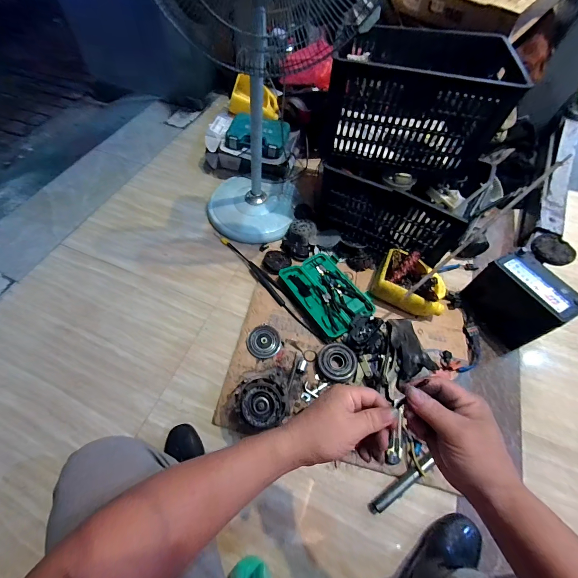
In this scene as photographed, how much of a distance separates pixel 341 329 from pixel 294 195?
0.640m

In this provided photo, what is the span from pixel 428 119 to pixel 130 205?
3.745 ft

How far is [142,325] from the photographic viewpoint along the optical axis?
0.944 metres

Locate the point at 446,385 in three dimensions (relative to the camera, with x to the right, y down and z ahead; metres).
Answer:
(0.167, 0.103, 0.332)

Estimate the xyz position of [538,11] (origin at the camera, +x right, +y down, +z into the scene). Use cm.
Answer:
(93.3, -104.5, 117.5)

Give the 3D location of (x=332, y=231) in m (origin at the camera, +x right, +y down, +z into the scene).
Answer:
(0.169, -0.231, 1.193)

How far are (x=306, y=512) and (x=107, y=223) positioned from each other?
1.216 meters

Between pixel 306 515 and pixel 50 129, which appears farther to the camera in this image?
pixel 50 129

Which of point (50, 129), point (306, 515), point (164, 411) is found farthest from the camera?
point (50, 129)

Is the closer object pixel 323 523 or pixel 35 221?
pixel 323 523

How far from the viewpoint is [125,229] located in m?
1.171

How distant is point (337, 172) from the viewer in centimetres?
99.3

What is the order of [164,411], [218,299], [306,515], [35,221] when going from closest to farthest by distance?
[306,515]
[164,411]
[218,299]
[35,221]

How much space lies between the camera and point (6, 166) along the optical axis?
58.80 inches

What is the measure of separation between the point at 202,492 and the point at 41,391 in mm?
823

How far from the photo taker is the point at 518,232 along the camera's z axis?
130.4 cm

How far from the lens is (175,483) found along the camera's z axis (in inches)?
10.71

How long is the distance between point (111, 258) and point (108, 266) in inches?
1.63

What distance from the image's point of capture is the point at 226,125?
1.293 meters

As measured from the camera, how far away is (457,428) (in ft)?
1.002

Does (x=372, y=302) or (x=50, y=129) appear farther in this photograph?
(x=50, y=129)

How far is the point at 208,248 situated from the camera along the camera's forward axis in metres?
1.124

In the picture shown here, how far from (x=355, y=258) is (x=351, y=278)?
0.076 metres
